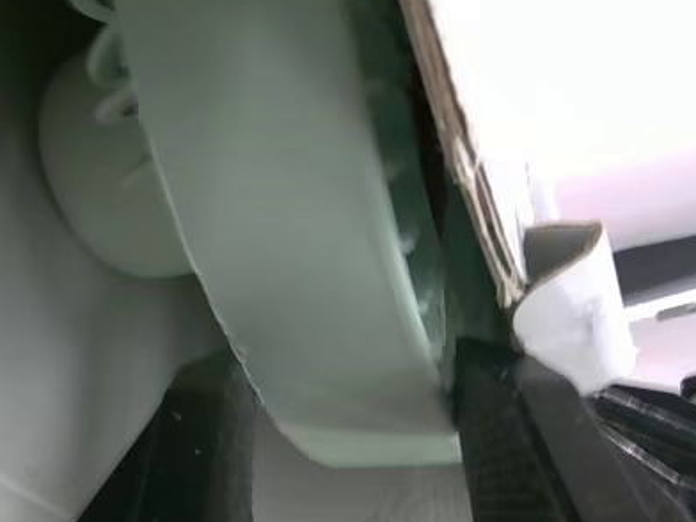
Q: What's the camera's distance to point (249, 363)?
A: roughly 83 mm
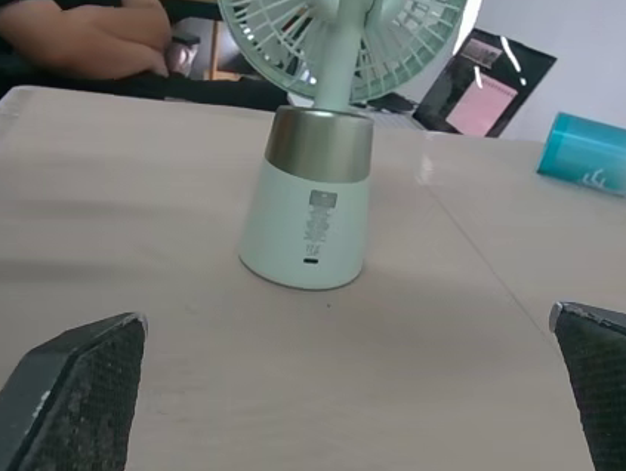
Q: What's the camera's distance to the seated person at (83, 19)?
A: roughly 1007 mm
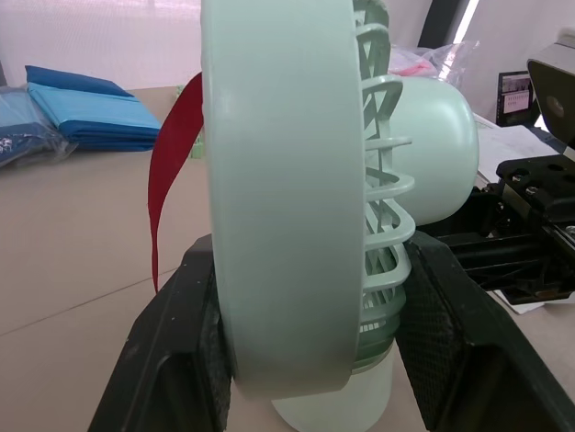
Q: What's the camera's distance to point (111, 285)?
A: roughly 265 mm
